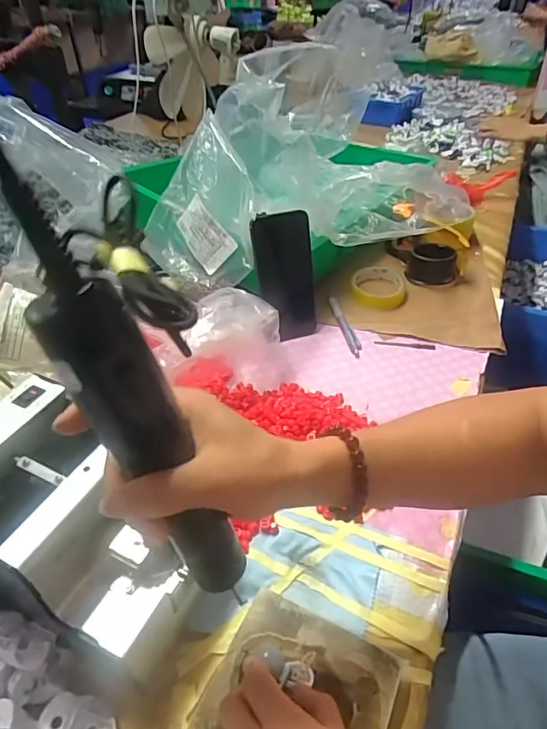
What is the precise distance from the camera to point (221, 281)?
2.207 feet

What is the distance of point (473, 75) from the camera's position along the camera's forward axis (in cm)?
216.2

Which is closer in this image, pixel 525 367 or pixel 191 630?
pixel 191 630

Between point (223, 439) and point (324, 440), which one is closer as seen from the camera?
point (223, 439)

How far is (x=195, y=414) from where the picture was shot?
0.799ft

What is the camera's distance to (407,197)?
0.789 metres

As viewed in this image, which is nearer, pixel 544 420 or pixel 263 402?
pixel 544 420

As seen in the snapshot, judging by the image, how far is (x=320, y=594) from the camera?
1.285 feet

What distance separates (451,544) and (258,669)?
208 millimetres

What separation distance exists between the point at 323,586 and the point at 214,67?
1645 millimetres

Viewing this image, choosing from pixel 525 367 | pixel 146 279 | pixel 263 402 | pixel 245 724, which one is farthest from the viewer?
pixel 525 367

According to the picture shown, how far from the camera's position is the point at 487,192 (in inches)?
40.49

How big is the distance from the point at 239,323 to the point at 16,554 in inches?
12.14

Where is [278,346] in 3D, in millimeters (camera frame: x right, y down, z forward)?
(7, -25, 634)

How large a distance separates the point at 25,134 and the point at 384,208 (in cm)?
60.8

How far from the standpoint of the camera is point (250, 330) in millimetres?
526

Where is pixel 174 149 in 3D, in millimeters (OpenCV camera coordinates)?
(-277, -601, 1327)

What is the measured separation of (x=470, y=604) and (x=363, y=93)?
59.52 inches

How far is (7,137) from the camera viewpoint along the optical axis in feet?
2.593

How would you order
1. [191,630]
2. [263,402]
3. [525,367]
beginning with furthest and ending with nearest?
[525,367] → [263,402] → [191,630]

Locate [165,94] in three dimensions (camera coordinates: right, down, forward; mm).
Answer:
(-328, -822, 1445)

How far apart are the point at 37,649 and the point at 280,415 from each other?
29.3 centimetres

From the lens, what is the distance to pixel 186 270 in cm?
68.8
